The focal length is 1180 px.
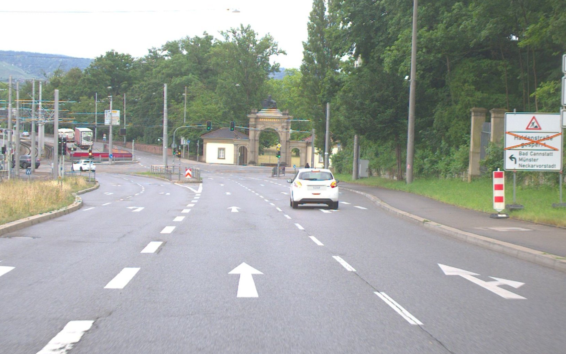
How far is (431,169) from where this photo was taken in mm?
72344

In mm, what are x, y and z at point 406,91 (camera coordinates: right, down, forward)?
(8222, -5683, 78867)

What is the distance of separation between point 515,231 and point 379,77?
51869 millimetres

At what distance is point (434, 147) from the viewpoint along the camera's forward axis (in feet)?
260

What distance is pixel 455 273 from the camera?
57.3ft

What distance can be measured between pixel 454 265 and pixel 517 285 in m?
3.18

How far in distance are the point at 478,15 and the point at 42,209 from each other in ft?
128

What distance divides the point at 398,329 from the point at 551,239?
13.1 meters

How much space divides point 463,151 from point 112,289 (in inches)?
2182

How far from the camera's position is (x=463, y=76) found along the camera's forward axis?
238ft

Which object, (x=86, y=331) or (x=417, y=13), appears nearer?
(x=86, y=331)

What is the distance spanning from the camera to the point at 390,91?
7856 centimetres

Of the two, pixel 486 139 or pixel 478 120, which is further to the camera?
pixel 478 120

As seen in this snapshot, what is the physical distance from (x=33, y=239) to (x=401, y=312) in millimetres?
13513

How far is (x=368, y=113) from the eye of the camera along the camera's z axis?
7779 centimetres

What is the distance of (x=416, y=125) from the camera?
7804 cm

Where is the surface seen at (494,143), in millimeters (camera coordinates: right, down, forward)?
(10625, -1680, 59191)

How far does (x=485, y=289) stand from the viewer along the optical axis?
1525 cm

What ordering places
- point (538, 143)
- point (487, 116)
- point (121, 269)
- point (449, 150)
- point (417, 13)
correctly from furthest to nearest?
point (417, 13)
point (449, 150)
point (487, 116)
point (538, 143)
point (121, 269)

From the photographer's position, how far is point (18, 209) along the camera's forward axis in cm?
3125

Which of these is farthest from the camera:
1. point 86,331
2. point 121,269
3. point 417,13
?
point 417,13

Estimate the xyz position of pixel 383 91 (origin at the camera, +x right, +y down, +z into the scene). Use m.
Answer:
(6.63, -5.61, 77.75)
